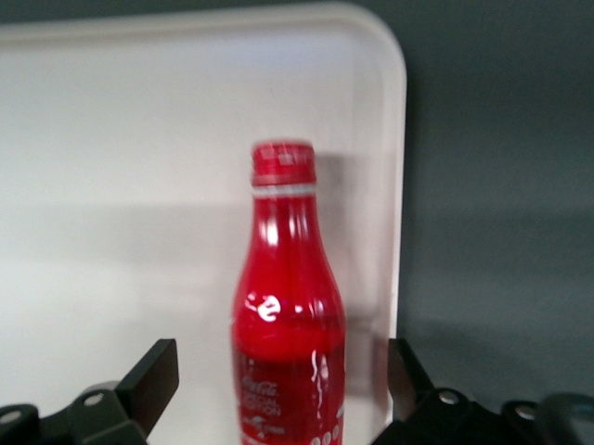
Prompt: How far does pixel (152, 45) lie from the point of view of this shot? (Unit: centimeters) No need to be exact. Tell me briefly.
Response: In this image, the depth of pixel (152, 45) is roughly 21cm.

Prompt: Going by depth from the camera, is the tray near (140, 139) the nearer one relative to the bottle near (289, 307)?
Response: no

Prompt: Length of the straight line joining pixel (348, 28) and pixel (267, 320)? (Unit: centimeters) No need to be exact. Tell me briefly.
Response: The vector from pixel (348, 28) to pixel (267, 320) has a length of 15cm.

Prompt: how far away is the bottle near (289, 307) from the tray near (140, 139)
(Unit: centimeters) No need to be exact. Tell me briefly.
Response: The estimated distance from the bottle near (289, 307) to the tray near (140, 139) is 14cm.

